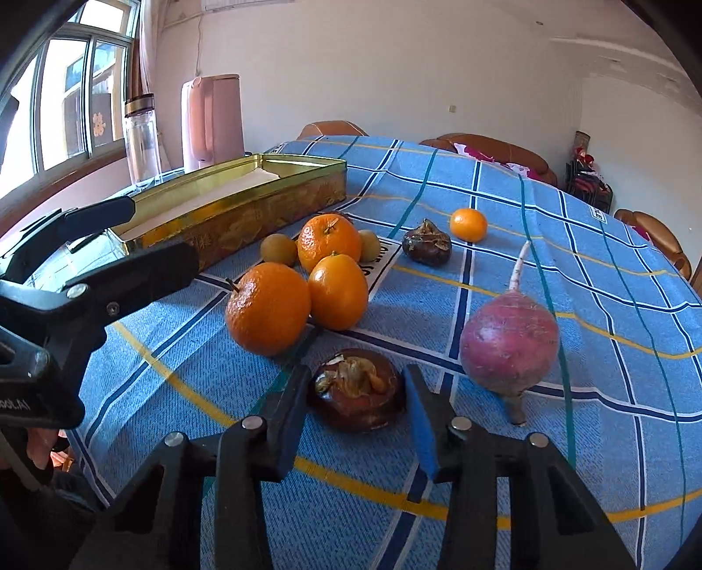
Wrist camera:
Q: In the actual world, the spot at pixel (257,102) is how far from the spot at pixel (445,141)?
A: 1.845 m
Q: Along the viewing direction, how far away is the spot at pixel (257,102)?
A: 1.843 m
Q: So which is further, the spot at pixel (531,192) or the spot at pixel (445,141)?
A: The spot at pixel (445,141)
